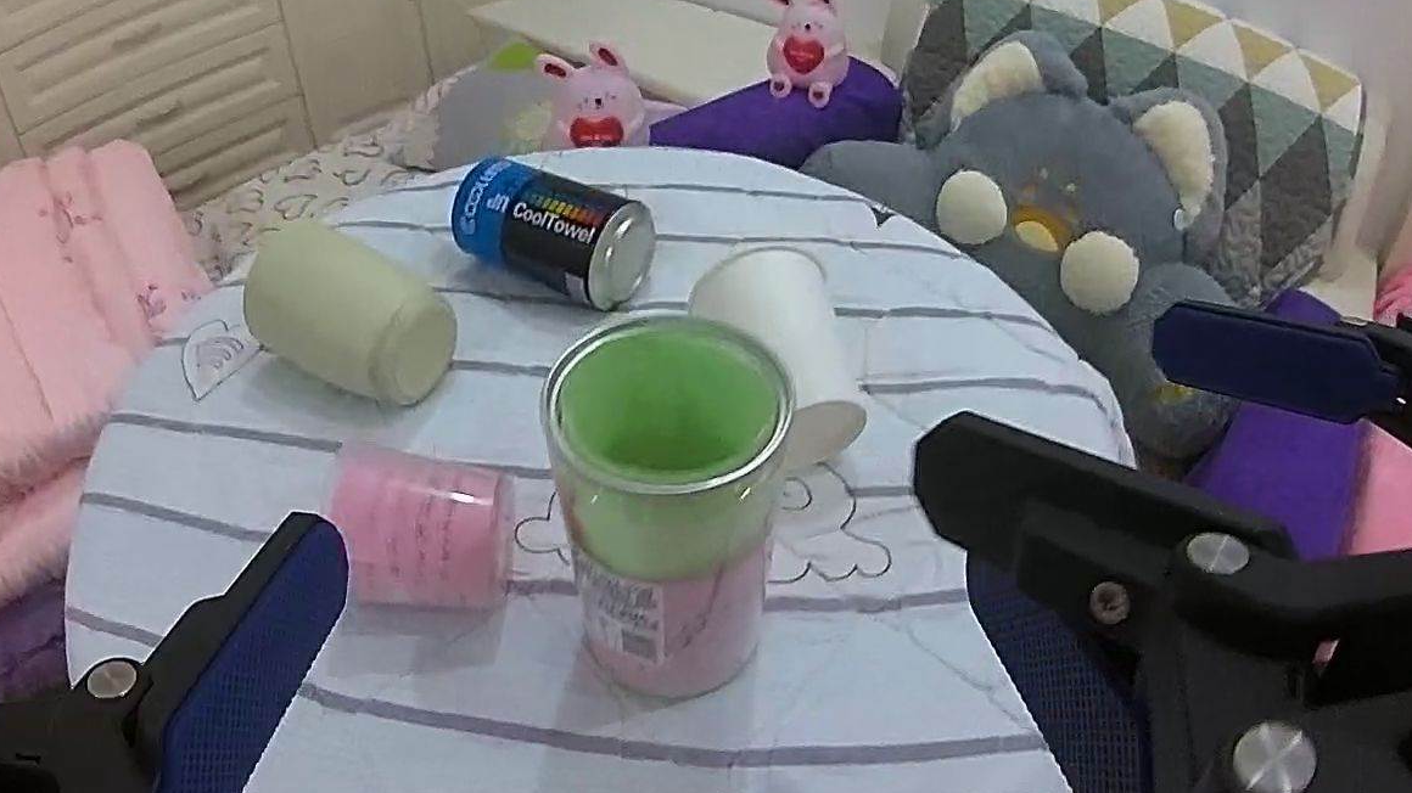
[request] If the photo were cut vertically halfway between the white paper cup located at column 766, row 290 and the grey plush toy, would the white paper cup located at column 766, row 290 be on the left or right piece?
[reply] left
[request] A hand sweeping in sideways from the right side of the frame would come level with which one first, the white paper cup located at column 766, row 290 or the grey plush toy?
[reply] the grey plush toy
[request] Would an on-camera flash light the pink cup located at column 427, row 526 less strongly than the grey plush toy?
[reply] no
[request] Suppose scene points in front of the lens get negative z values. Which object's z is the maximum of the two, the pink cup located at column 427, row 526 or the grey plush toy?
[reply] the pink cup
